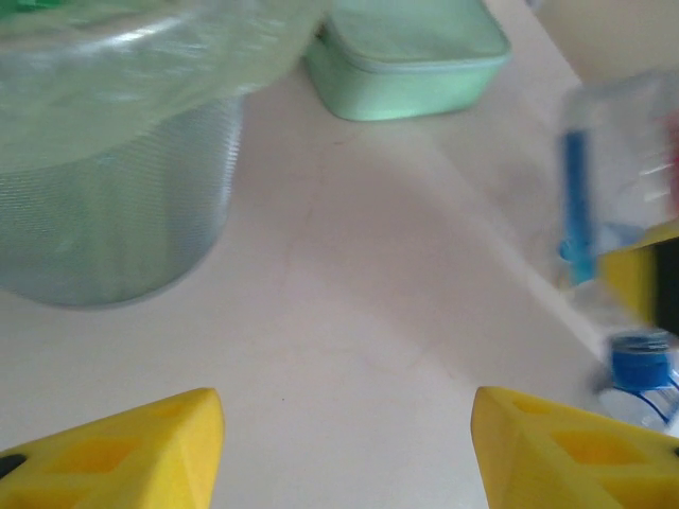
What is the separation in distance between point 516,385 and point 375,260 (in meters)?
0.187

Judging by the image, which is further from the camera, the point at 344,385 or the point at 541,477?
the point at 344,385

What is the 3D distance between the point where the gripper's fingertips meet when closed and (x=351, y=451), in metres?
0.287

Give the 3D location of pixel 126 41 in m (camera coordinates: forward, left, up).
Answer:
(0.112, 0.058, 0.058)

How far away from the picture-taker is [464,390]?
15.58 inches

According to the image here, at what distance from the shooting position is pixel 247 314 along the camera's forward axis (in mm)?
372

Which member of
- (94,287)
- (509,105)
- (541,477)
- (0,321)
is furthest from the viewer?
(509,105)

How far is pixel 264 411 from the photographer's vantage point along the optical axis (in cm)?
34.3

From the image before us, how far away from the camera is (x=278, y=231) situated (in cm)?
41.2

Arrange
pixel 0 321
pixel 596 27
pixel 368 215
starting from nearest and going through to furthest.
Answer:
pixel 0 321 → pixel 368 215 → pixel 596 27

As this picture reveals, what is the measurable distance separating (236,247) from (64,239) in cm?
18.6

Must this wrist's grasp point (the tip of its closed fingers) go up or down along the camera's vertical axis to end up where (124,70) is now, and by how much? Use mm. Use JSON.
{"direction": "up", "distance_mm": 87}

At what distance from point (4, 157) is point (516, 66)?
2.191ft

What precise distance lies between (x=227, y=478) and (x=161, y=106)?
0.287m

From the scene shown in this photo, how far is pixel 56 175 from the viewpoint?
0.163 meters

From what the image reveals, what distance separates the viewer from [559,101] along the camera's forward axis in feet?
2.023

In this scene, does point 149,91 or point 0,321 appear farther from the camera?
point 0,321

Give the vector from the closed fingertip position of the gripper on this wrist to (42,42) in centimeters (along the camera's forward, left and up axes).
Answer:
(0.9, 7.6, 8.7)

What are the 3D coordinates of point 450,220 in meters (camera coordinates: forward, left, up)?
(0.473, -0.125, 0.038)

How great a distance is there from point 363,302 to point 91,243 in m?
0.245

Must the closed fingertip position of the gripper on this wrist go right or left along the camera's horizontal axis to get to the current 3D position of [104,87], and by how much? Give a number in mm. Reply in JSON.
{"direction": "left", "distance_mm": 69}

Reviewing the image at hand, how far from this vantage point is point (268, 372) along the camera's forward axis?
0.356m

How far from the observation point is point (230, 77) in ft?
0.484

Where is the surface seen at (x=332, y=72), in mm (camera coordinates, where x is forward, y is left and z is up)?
(450, 8, 196)

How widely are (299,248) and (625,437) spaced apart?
35.6cm

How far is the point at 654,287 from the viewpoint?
0.174 metres

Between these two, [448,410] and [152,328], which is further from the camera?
[448,410]
